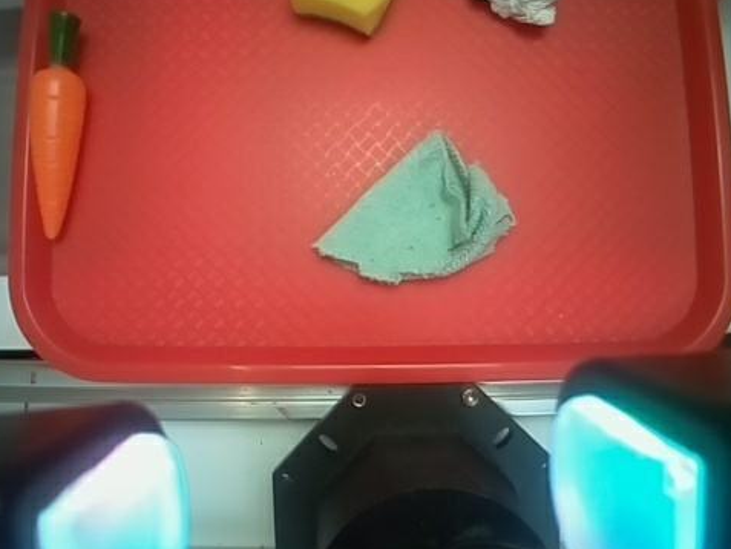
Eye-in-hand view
How far does the red tray at column 675, row 325 lie from the point of view of this shot? If it isn't there, say 'NOT_FOUND'.
~11.3 inches
Depth of the surface at column 652, row 342 from the viewer?
~11.2 inches
